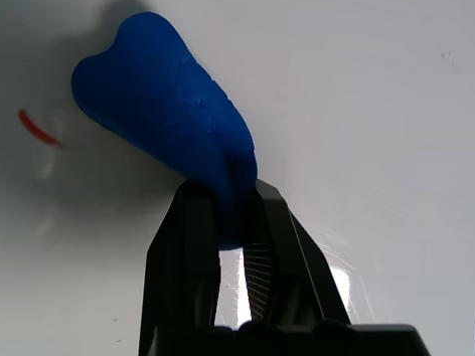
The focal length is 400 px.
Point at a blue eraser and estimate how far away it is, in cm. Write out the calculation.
Position in the image: (168, 123)
Opposite edges: (108, 49), (251, 191)
Span in pixels = √((251 - 108)² + (191 - 49)²) = 202 px
Physical span ≈ 6.0 cm
Depth = focal length × physical span / span in pixels = 400 × 6.0 / 202 = 11.9 cm
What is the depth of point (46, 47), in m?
0.13
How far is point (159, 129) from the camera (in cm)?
11.8
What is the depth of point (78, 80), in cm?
12.1
